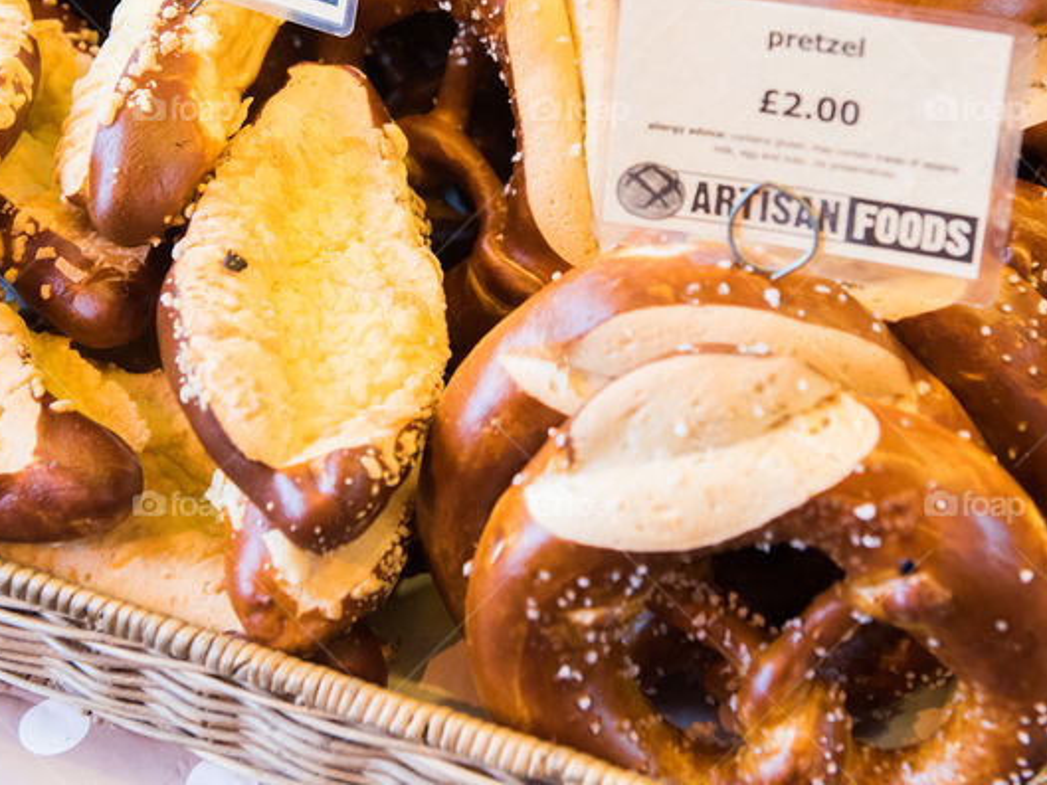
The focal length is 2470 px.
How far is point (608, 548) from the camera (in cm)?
61.1
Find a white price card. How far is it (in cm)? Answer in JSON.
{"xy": [812, 131], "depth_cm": 61.9}
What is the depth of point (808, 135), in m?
0.62
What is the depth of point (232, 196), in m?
0.71
